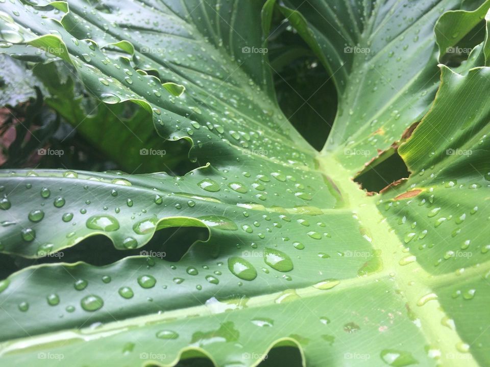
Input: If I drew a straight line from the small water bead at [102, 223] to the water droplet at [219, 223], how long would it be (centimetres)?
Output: about 3.2 cm
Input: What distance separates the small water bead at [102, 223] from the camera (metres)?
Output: about 0.159 m
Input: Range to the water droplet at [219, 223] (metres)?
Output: about 0.168 m
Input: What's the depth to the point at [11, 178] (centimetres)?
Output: about 16.4 cm
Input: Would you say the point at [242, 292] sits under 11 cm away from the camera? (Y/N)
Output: N
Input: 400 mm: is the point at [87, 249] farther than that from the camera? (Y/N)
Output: N
